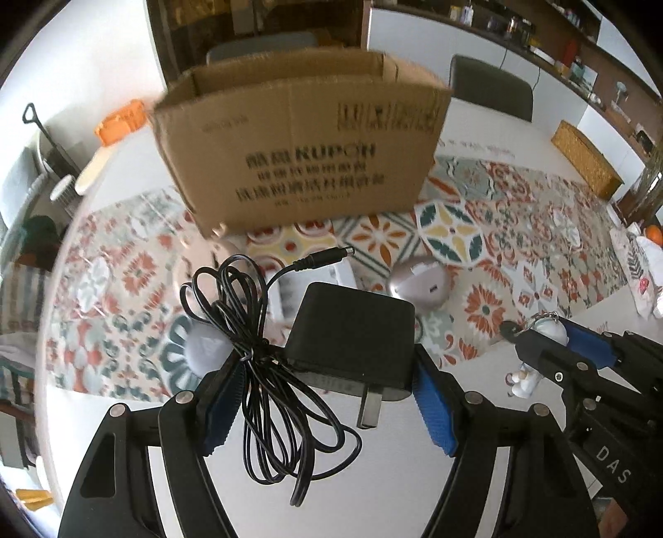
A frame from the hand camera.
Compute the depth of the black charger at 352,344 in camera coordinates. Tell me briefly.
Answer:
Roughly 0.094 m from the viewpoint.
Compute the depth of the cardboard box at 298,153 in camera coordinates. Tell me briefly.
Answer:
Roughly 0.184 m from the viewpoint.
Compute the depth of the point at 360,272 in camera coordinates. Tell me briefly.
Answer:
Roughly 0.238 m from the viewpoint.
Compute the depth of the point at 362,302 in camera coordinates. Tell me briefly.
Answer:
Roughly 0.102 m from the viewpoint.
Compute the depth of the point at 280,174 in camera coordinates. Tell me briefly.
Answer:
Roughly 0.200 m from the viewpoint.
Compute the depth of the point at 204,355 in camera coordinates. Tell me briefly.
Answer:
Roughly 0.173 m from the viewpoint.
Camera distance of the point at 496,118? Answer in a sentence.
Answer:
It's roughly 0.469 m from the lens.
